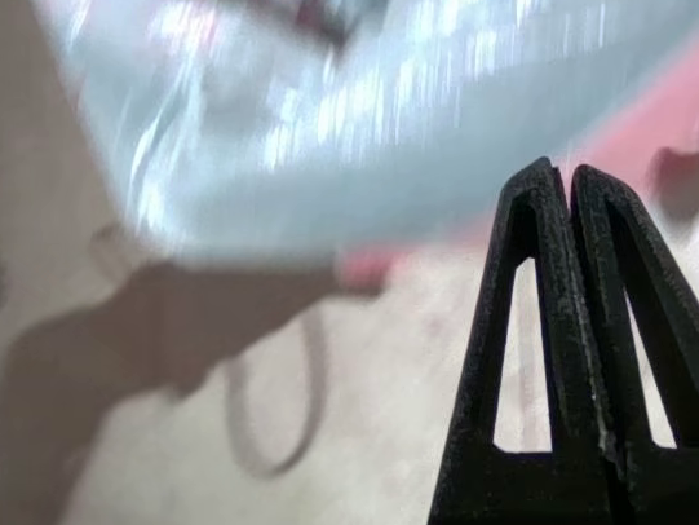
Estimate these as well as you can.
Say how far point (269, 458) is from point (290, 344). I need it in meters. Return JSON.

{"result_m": 0.090}

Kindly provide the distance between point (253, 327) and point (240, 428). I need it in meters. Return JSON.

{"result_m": 0.079}

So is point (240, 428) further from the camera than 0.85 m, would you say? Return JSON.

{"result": false}

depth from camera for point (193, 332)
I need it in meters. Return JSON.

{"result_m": 0.682}

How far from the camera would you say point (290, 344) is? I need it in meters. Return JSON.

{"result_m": 0.614}

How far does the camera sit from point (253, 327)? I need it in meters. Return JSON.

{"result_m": 0.637}

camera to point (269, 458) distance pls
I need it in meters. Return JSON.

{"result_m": 0.638}

